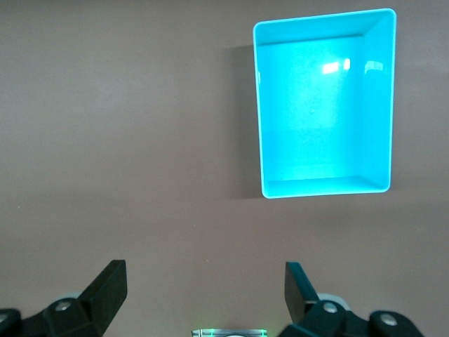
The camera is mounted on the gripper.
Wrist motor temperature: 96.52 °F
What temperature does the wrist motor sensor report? 96.52 °F
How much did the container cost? The photo can't show what the container cost, so I can't tell.
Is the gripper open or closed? It is open
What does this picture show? An empty, bright blue rectangular container sits on a plain grey-brown surface, with two black gripper fingers at the bottom edge of the view.
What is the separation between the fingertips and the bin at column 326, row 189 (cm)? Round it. 42 cm.
